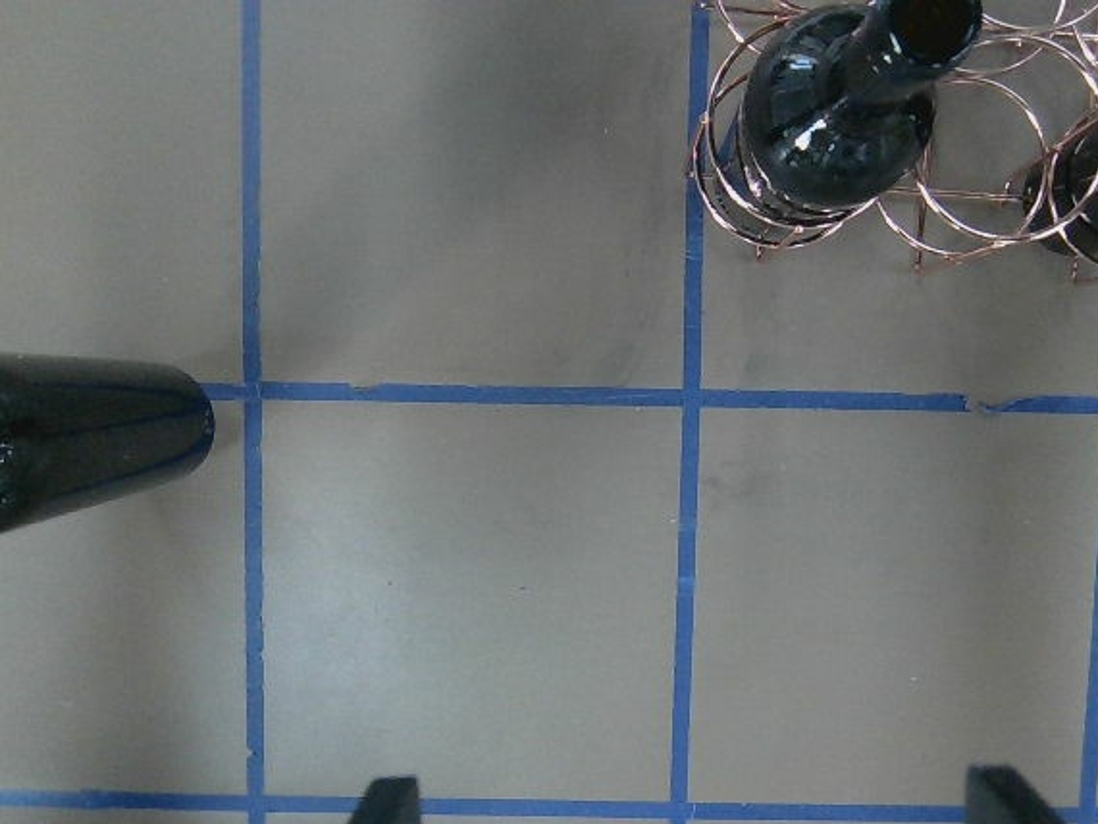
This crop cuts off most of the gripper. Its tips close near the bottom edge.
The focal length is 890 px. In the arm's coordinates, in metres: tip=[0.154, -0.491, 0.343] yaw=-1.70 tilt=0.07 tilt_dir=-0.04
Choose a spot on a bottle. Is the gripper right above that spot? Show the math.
Bottle: at (97, 432)
Where the gripper would land: (648, 548)
Offset right in the image ≈ -0.232 m
Offset up in the image ≈ 0.069 m
Image right, in the arm's axes = (cos(yaw), sin(yaw)) = (cos(-1.70), sin(-1.70)) = (-0.129, -0.992)
Image up, in the arm's axes = (-sin(yaw), cos(yaw)) = (0.992, -0.129)
Move = offset right × image right + offset up × image up = -0.232 × (-0.129, -0.992) + 0.069 × (0.992, -0.129) = (0.098, 0.221) m
Target = tip + move = (0.154, -0.491) + (0.098, 0.221) = (0.252, -0.270) m
Length of the move = √(0.098² + 0.221²) = 0.242 m
Lined up (within 0.02 m)? 0.242 ≥ 0.02, so no
